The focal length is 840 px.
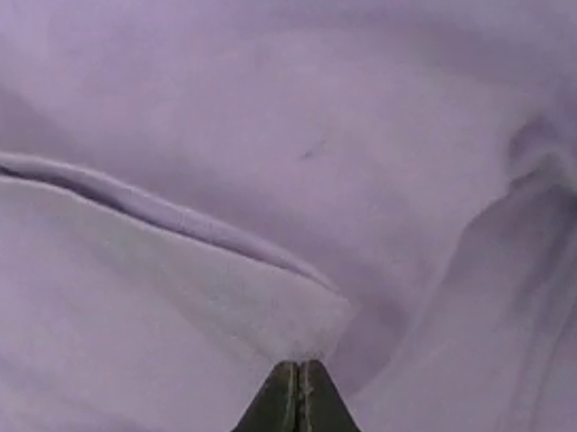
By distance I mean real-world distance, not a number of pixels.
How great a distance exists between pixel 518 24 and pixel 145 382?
16.6cm

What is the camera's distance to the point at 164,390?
0.926 ft

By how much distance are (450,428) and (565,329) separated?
1.88 inches

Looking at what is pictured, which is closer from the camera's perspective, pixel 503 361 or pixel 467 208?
pixel 467 208

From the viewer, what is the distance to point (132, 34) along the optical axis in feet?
0.70

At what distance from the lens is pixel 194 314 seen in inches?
10.64

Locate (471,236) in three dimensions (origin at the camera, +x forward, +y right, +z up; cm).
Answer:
(24.0, 5.3, -0.6)

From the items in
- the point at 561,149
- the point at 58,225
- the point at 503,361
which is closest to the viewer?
the point at 561,149

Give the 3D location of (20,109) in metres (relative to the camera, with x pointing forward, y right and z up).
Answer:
(0.211, -0.067, 0.026)

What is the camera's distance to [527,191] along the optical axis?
0.23 metres

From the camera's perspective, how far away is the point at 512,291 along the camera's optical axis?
0.24 m

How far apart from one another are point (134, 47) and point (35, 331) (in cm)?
12.5

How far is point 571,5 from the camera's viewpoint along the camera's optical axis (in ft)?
0.70

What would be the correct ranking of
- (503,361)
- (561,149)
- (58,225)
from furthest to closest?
(58,225) > (503,361) > (561,149)

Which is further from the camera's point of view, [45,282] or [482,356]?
[45,282]

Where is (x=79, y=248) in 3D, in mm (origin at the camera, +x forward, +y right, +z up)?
(283, -70, -11)

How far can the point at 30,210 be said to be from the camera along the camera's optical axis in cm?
28.5

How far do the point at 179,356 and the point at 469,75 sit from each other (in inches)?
5.24

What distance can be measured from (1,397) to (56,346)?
0.03 meters

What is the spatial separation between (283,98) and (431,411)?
11.1 centimetres

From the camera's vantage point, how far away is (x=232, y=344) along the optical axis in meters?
0.27

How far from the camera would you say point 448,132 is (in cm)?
21.9

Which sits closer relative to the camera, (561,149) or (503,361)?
(561,149)
